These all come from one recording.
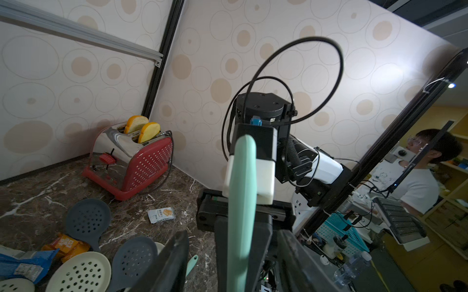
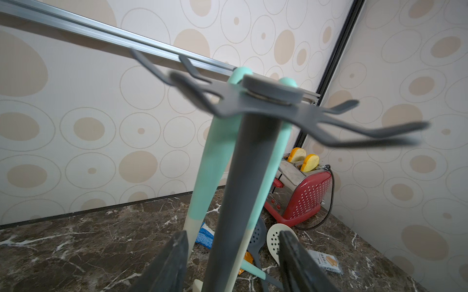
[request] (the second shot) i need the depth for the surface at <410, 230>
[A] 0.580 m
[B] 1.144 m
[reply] [A]
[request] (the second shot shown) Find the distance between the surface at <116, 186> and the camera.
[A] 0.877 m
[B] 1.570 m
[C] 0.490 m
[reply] [C]
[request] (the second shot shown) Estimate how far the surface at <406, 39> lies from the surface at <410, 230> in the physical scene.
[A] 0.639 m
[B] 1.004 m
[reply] [A]
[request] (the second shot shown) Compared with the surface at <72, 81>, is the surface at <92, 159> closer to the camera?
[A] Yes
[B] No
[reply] [B]
